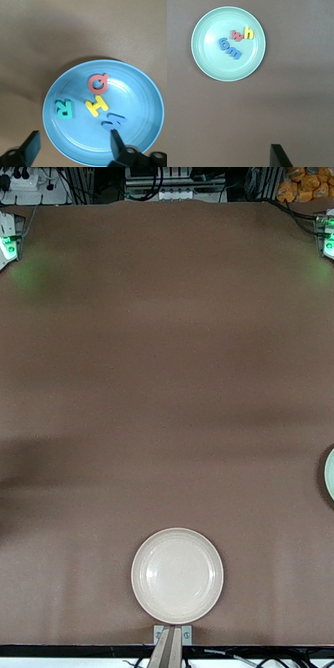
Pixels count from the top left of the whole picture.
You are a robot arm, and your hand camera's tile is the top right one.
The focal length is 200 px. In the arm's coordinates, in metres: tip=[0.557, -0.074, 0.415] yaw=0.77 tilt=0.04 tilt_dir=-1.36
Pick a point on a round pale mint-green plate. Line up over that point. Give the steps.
Round pale mint-green plate: at (207, 57)
Spot straight below the gripper: (223, 82)
Gap right in the picture: about -0.045 m
Gap up in the picture: about 0.073 m
Picture right, in the arm's axes = (cos(yaw), sin(yaw)) = (cos(0.77), sin(0.77)) = (0.718, 0.696)
Picture up, in the arm's axes = (-sin(yaw), cos(yaw)) = (-0.696, 0.718)
Move = gap right * picture right + gap up * picture up = -0.045 * (0.718, 0.696) + 0.073 * (-0.696, 0.718) = (-0.083, 0.021) m
New position = tip + move = (0.557, -0.074) + (-0.083, 0.021) = (0.474, -0.053) m
Distance to move = sqrt((-0.083)^2 + 0.021^2) = 0.086 m
Lined up before the move (within 0.02 m)? 0.086 >= 0.02, so no
